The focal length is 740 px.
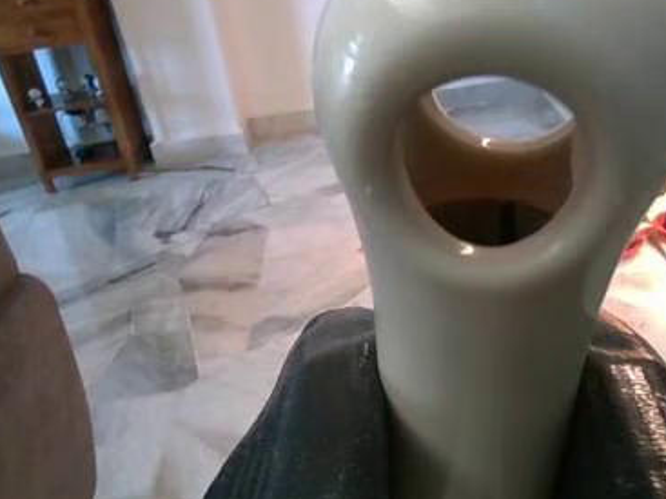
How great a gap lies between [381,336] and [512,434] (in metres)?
0.016

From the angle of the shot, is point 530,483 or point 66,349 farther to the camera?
point 66,349

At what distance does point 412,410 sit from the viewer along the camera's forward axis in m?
0.071

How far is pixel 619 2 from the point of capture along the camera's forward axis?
2.71 inches

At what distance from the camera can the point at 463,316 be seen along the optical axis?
6.2cm

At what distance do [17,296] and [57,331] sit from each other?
0.070 meters

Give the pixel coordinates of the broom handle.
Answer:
(496, 222)

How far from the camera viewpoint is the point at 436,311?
0.206 ft

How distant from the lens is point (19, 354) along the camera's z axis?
888mm

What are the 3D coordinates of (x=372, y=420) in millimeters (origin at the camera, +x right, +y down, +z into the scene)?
(4, 16, 71)

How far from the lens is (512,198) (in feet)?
0.218

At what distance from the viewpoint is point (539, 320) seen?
0.061 metres

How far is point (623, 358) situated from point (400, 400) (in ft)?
0.080

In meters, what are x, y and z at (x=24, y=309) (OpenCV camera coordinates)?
(-0.363, 0.072, 0.916)

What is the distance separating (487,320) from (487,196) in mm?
13

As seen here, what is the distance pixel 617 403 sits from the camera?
0.228 feet
